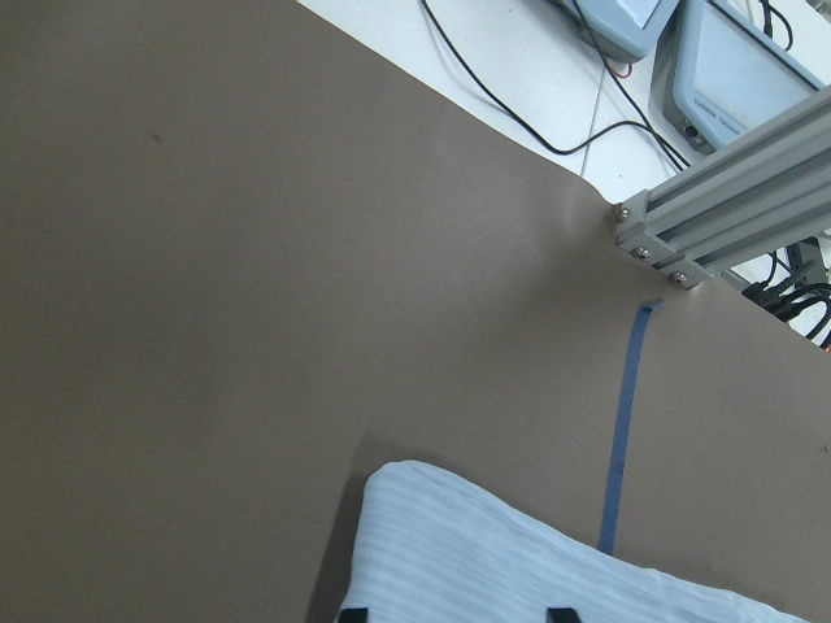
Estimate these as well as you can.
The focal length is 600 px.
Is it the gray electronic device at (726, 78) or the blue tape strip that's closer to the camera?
The blue tape strip.

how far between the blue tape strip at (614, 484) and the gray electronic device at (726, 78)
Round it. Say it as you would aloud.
Fifty-four centimetres.

